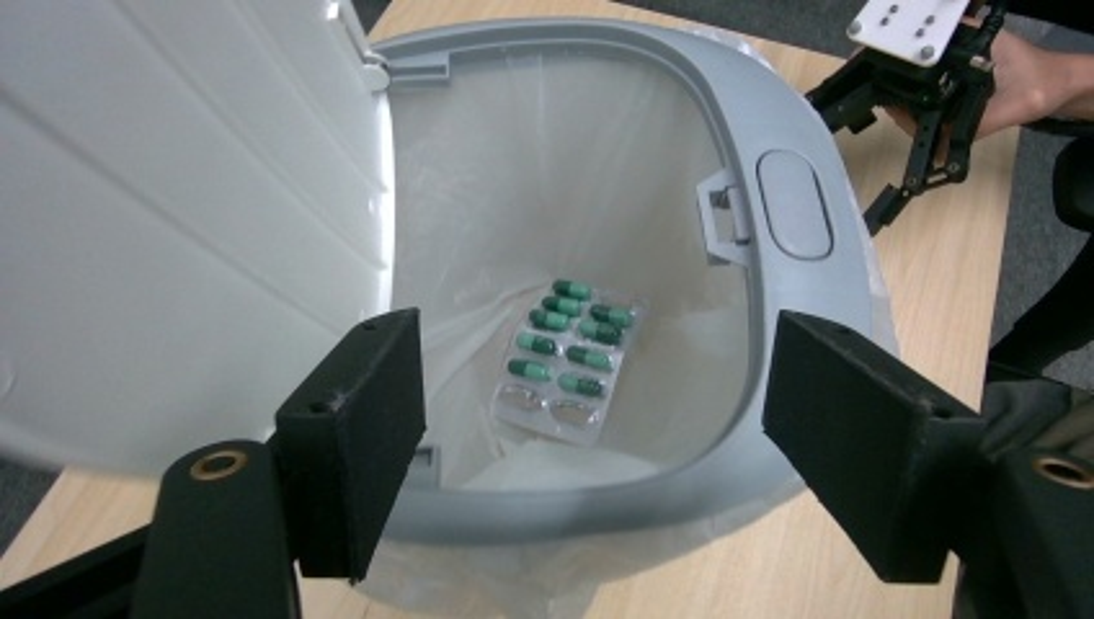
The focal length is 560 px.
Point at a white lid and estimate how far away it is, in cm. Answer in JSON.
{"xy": [199, 181], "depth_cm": 12.0}
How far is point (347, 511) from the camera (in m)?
0.070
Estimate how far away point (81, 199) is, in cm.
9.0
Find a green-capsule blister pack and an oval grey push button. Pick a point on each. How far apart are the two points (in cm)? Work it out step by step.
Green-capsule blister pack: at (576, 334), depth ≈ 26.9 cm
Oval grey push button: at (795, 212), depth ≈ 17.8 cm
Difference in the image plane ≈ 7.8 cm
Depth difference = 26.9 - 17.8 = 9.1 cm
Total distance = √(difference in the image plane² + depth difference²) = √(7.8² + 9.1²) = 12.0 cm
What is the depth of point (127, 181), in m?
0.100
